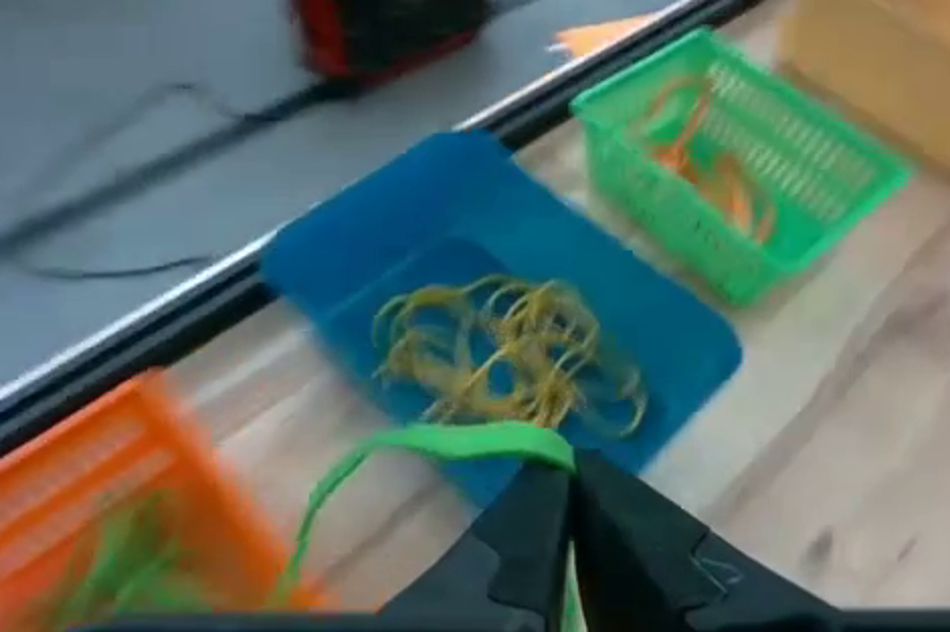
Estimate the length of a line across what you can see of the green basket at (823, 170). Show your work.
Physical span ≈ 11.7 cm
Edge pixels: (661, 244), (784, 84)
Span in the image = √((784 − 661)² + (244 − 84)²) = 202 px
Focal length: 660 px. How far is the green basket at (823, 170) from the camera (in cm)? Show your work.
Depth = focal length × physical span ÷ span in the image = 660 × 11.7 ÷ 202 = 38.2 cm
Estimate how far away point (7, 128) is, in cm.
154.8
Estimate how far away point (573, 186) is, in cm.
40.1
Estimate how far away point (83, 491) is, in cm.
26.8
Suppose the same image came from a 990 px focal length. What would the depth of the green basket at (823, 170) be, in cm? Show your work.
Depth = focal length × physical span ÷ span in the image = 990 × 11.7 ÷ 202 = 57.3 cm
